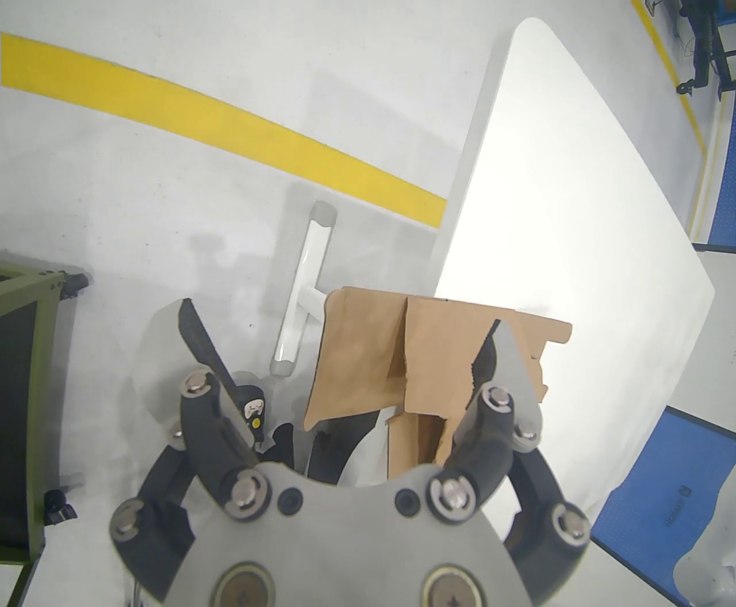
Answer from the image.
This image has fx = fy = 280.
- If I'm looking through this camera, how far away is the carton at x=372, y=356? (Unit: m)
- 0.164 m
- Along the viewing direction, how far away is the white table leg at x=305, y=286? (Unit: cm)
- 72.2 cm
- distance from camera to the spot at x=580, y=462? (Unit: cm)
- 45.3 cm
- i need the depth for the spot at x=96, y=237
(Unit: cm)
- 55.6 cm
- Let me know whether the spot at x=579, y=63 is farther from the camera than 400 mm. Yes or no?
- yes
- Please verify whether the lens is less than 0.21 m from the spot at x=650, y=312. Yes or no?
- no
